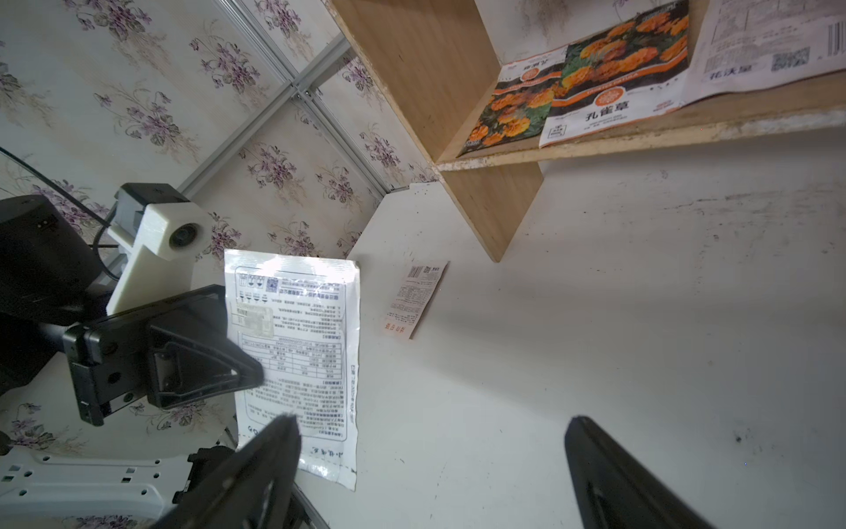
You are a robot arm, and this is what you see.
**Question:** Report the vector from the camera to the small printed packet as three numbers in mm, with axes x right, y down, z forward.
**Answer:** -21, 71, 601

